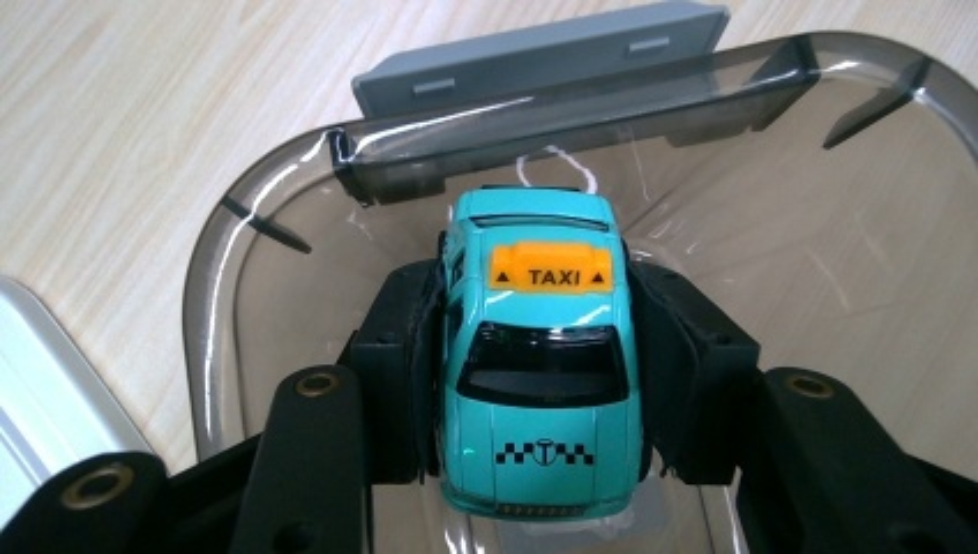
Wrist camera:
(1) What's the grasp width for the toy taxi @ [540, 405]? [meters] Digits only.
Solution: 0.03
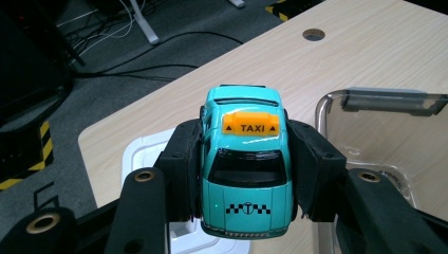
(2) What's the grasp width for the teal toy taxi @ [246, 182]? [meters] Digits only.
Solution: 0.03
